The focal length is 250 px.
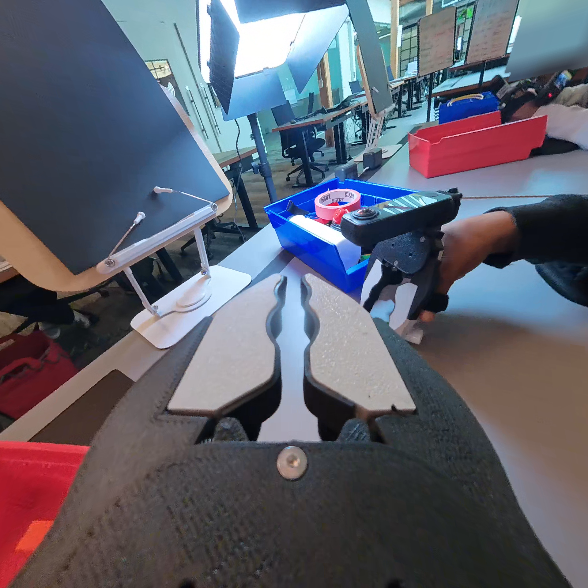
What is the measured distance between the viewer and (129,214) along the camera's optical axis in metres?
0.368

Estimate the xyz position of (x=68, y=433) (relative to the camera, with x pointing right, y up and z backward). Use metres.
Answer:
(-0.303, -0.187, -0.331)

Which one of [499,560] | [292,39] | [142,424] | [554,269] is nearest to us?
[499,560]

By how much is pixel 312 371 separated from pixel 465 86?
2939 mm

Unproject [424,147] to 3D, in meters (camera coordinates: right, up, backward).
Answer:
(0.381, 0.428, -0.723)

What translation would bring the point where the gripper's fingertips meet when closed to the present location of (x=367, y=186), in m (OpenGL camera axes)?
(0.161, 0.227, -0.397)

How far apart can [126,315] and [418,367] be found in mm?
2244

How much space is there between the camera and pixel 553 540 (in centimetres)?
17.3

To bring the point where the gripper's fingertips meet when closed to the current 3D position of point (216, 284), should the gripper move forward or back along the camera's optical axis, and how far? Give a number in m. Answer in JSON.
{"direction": "forward", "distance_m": 0.396}

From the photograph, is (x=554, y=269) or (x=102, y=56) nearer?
(x=554, y=269)

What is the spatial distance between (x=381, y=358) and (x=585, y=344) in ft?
1.152

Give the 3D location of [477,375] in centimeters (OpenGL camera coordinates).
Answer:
(20.2, -9.0, -27.1)

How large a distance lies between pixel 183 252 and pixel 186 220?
241.5 cm

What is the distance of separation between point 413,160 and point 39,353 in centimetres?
215.9

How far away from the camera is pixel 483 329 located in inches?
12.36

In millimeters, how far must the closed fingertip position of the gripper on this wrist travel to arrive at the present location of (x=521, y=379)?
282

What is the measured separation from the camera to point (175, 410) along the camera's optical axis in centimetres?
6.3

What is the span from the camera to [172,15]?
13.112 feet

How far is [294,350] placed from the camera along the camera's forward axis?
0.357 metres

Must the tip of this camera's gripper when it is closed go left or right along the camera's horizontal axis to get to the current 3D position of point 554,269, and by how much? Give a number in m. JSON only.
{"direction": "right", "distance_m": 0.360}

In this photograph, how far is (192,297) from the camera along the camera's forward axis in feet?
1.671

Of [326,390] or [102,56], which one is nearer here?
[326,390]

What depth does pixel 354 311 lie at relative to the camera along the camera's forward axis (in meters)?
0.098

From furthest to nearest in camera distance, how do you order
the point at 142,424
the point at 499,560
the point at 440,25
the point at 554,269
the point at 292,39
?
the point at 440,25
the point at 292,39
the point at 554,269
the point at 142,424
the point at 499,560

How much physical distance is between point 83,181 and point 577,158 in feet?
3.501

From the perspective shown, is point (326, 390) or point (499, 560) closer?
point (499, 560)

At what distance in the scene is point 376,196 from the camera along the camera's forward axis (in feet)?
1.732
